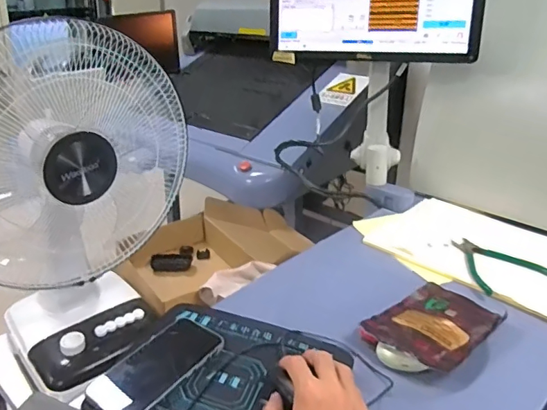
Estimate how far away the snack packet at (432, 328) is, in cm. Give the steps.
Endpoints: (360, 330), (504, 316)
True size ~ 18.9 cm
Size in pixels = sqrt((504 - 360)**2 + (330 - 316)**2) = 145 px
Focal length ~ 470 px
Depth = focal length * true size / size in pixels = 470 * 18.9 / 145 = 61.3 cm
